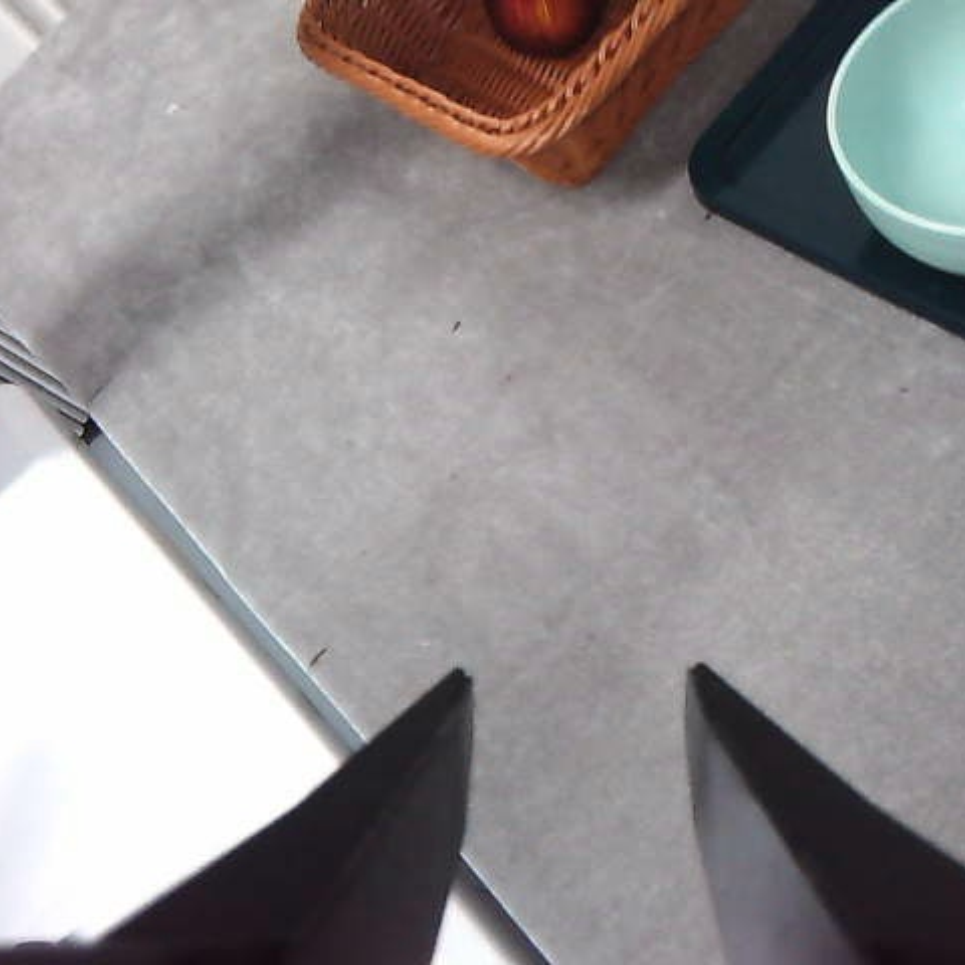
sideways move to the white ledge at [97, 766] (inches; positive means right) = -8.0
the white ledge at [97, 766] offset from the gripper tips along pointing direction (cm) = 21.3
